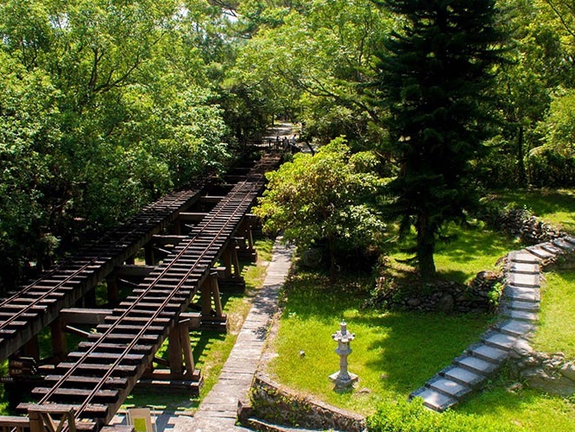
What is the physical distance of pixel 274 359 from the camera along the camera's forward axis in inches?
502

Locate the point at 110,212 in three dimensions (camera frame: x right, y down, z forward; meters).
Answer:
(-5.68, -0.10, 17.40)

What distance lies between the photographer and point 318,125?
867 inches

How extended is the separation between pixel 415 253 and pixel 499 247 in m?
3.37

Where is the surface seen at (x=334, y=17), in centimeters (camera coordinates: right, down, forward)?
(181, -759, 2056)

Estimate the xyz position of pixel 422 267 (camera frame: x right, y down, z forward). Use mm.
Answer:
(3811, 1449, 15131)

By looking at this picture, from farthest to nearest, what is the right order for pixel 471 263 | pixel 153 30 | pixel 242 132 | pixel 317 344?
pixel 242 132
pixel 153 30
pixel 471 263
pixel 317 344

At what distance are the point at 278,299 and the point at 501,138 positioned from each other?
917cm

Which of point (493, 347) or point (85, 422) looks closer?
point (85, 422)

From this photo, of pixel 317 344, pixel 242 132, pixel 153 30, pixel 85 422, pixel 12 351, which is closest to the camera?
pixel 85 422

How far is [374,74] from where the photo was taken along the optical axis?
1617 centimetres

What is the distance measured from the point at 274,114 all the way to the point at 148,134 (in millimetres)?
13824

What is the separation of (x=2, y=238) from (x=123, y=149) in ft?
16.5

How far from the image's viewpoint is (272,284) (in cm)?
1941

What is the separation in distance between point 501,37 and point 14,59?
13.2m

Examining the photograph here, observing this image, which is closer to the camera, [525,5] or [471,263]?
[471,263]

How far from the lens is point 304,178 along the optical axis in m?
16.4

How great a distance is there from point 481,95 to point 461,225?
138 inches

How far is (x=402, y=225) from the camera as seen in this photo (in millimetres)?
15071

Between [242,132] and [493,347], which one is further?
[242,132]

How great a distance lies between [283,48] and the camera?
20722 millimetres

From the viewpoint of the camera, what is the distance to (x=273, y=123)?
1522 inches

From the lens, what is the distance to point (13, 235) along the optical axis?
15.0 metres
